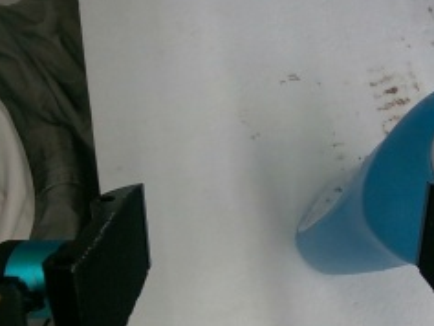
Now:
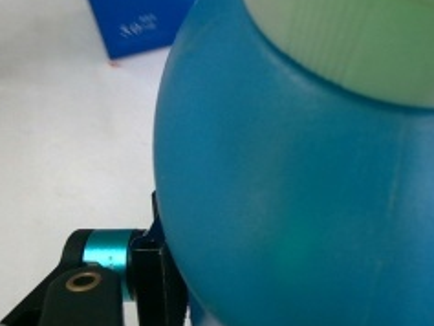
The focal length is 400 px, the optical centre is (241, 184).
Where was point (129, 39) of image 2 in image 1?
out of view
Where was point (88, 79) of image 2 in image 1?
out of view
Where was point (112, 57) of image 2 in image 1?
out of view
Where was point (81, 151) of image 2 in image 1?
out of view
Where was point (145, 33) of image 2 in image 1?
out of view
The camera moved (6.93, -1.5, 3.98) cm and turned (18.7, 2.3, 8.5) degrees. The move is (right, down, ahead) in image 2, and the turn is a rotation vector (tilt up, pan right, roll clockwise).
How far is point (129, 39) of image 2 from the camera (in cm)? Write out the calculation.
Same point in image 1: out of view, so can't triangulate
Estimated depth: about 37.1 cm
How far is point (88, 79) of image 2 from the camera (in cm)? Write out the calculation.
Same point in image 1: out of view, so can't triangulate
Estimated depth: about 37.2 cm
